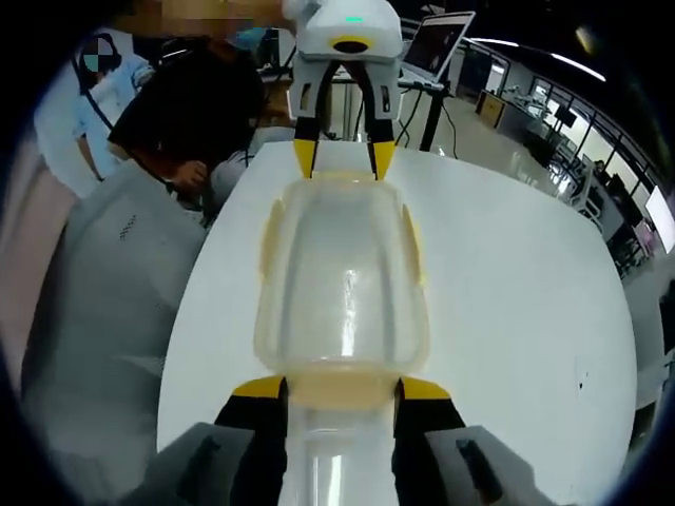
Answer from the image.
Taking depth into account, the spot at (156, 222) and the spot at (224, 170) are 520 mm apart.
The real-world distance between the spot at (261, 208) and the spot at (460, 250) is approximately 287 mm.
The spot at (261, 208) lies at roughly 298 mm from the camera.
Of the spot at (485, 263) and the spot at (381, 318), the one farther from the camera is the spot at (485, 263).
